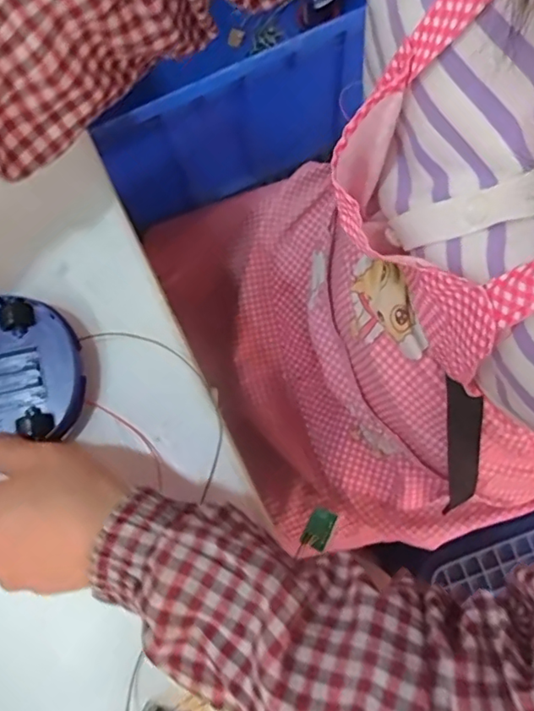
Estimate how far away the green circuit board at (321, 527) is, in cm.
34.9
